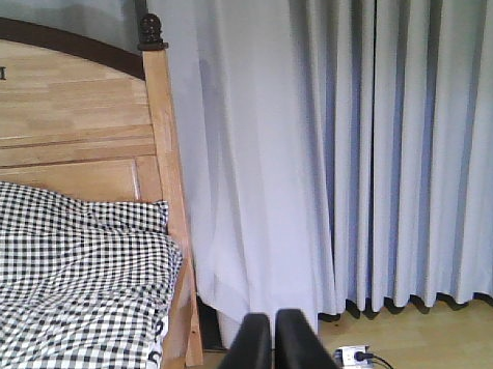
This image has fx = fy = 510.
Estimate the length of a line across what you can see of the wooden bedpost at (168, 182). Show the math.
True size ~ 111.0 cm
Edges: (149, 13), (190, 364)
Size in pixels = sqrt((190 - 149)**2 + (364 - 13)**2) = 353 px
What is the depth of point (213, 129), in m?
1.654
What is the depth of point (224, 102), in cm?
157.2
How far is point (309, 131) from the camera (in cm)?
173.6
